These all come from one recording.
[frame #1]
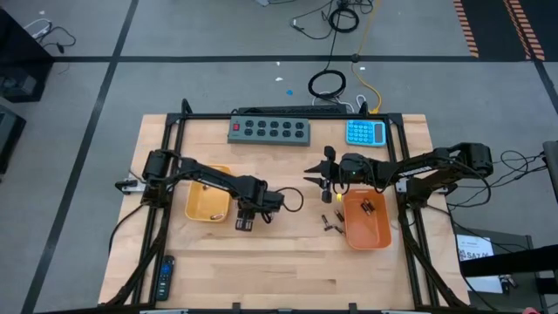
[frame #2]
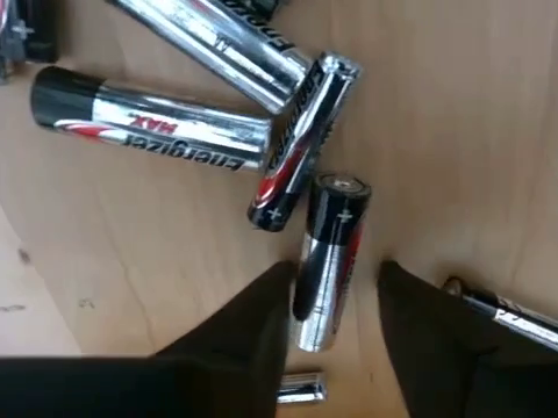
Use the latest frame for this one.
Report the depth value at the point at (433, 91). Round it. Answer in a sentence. The estimated depth of the point at (433, 91) from the camera is 3 in.
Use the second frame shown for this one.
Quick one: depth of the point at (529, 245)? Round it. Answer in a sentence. Measured from the camera, the point at (529, 245) is 4 in away.
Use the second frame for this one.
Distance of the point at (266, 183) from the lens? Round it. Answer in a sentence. The distance between the lens and the point at (266, 183) is 3 in.
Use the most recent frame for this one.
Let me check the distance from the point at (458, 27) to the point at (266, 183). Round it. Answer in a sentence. The point at (458, 27) and the point at (266, 183) are 2 in apart.
